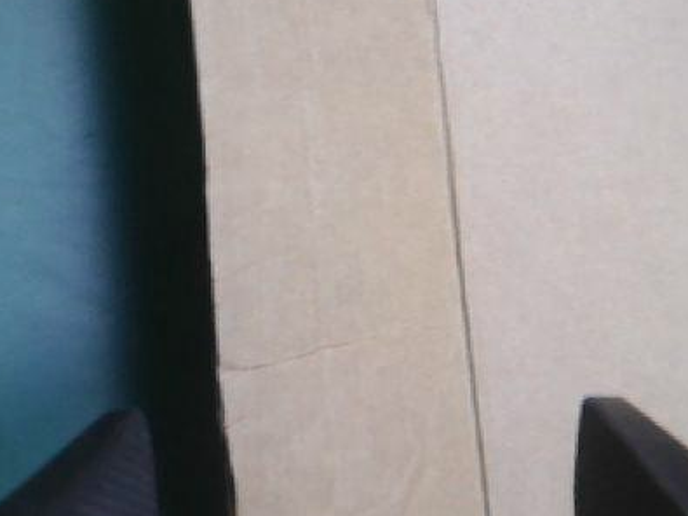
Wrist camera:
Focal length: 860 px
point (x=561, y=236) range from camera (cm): 27.4
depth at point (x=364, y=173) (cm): 23.5
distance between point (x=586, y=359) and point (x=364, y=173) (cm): 10.0
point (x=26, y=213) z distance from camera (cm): 18.9
